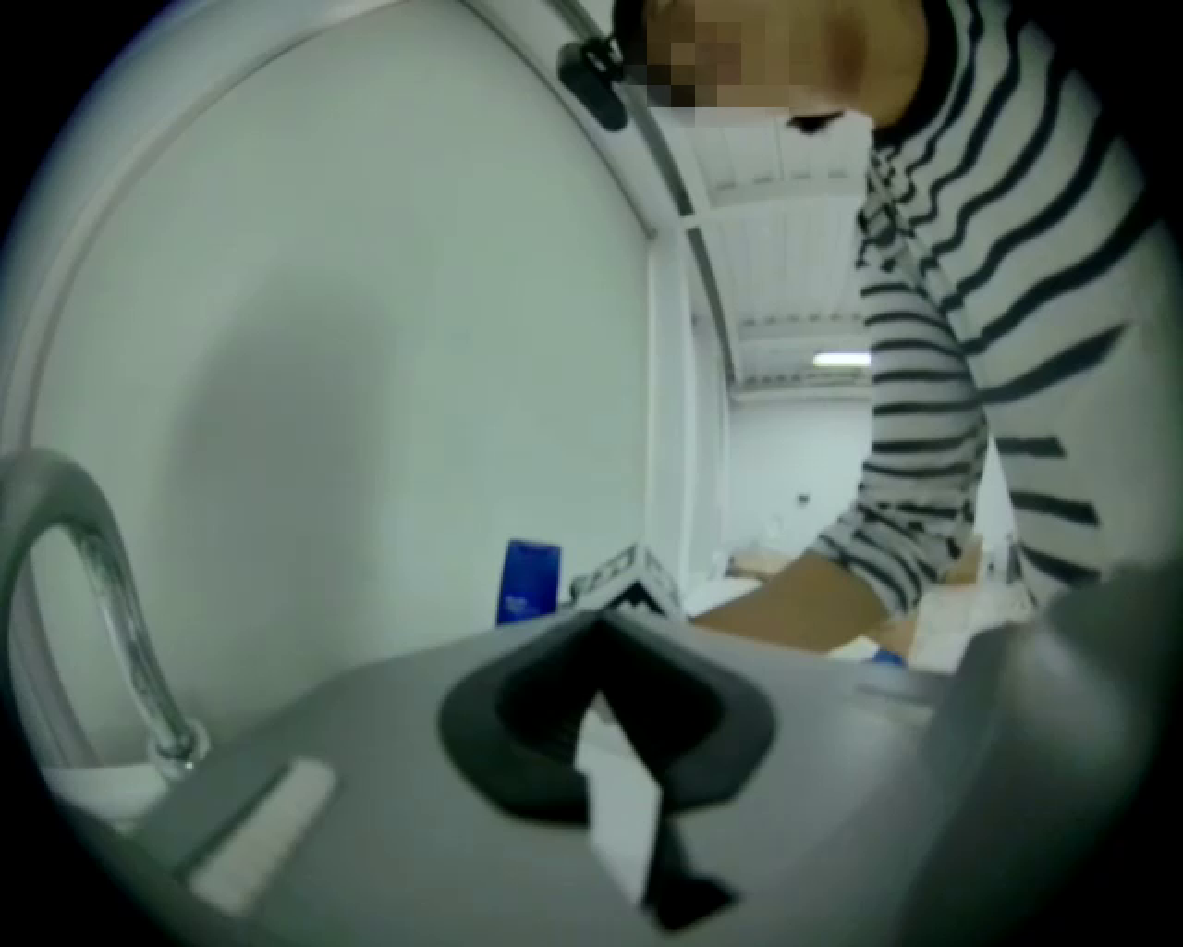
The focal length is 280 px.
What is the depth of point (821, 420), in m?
3.141
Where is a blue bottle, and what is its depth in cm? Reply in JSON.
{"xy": [529, 578], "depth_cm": 24.0}
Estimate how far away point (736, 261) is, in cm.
160.8
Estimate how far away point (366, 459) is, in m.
0.301
